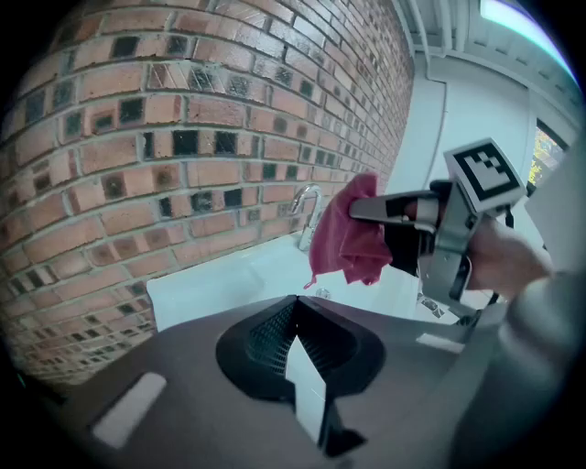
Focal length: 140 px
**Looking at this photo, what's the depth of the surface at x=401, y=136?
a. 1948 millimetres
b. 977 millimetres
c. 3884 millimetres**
b

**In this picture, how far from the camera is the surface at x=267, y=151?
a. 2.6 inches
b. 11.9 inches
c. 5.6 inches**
b

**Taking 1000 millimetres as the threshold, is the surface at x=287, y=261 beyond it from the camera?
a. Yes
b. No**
b

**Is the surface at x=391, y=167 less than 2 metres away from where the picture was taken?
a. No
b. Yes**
b

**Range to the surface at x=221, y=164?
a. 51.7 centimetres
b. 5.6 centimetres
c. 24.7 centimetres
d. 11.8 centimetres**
c

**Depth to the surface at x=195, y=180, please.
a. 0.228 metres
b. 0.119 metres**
a

